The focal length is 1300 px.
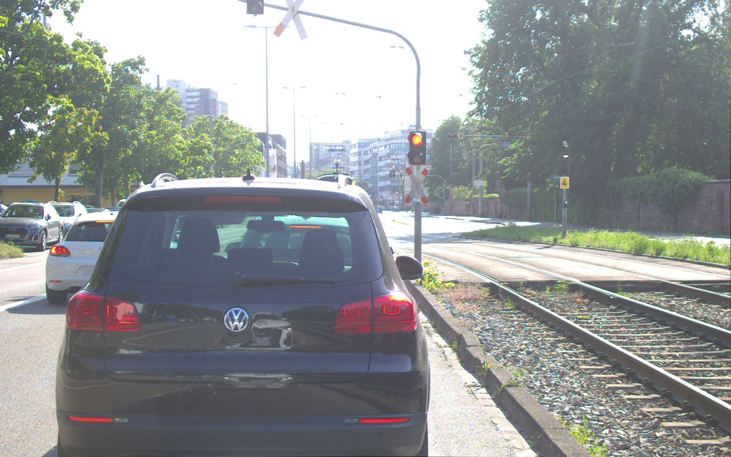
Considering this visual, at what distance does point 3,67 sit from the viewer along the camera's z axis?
163 ft

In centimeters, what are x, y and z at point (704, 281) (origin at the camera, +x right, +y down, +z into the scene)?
(613, 102, 2337)

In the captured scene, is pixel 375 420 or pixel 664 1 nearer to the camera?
pixel 375 420

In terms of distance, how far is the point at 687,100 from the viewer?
219ft

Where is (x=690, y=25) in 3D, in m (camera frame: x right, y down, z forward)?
(17.18, -10.32, 68.34)

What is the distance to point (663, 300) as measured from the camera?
20.5 metres

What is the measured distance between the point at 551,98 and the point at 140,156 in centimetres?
2517

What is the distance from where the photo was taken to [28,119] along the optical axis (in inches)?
1921

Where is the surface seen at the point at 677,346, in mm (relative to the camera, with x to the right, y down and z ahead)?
(3450, 1340, 14305)

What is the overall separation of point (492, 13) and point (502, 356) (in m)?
64.3

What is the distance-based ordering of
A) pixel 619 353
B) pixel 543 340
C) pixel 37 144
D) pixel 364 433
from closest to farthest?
pixel 364 433 < pixel 619 353 < pixel 543 340 < pixel 37 144

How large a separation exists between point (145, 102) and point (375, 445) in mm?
66317

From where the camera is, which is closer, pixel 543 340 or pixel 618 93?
pixel 543 340

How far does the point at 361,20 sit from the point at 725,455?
21.8 meters

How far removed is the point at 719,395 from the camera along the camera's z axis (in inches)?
424

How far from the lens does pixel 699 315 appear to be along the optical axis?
17878 mm

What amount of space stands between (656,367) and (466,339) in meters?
2.70

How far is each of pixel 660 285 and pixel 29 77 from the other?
29.2m

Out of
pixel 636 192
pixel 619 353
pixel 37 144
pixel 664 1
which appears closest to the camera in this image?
pixel 619 353

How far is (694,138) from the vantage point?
66.4 meters

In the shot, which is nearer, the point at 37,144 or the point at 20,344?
the point at 20,344

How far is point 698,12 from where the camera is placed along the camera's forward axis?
69.6 metres

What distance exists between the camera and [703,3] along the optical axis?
69.8 meters
